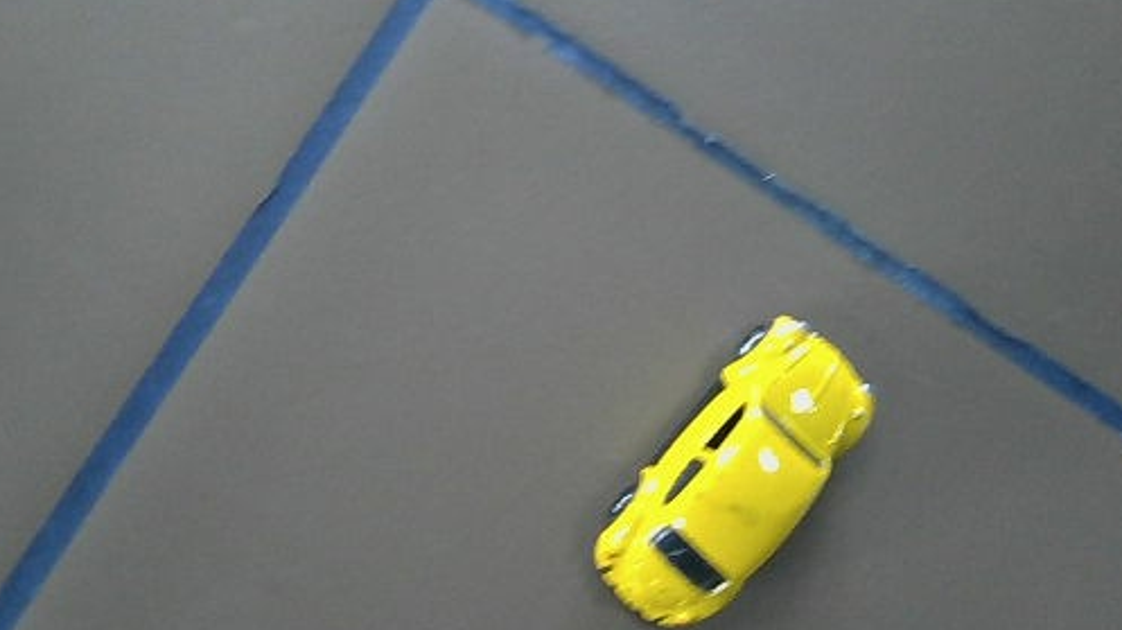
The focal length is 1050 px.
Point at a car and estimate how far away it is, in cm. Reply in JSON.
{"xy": [705, 515], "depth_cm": 32.3}
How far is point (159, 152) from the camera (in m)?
0.339
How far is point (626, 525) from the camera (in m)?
0.340
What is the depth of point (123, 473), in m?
0.327
